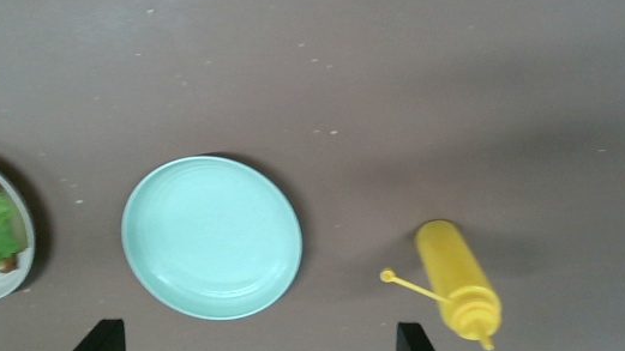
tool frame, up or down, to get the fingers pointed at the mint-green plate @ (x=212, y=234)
down
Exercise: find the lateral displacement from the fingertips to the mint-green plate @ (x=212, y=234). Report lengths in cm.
8.2 centimetres to the left
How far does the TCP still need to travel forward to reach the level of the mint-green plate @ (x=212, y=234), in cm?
36.4 centimetres
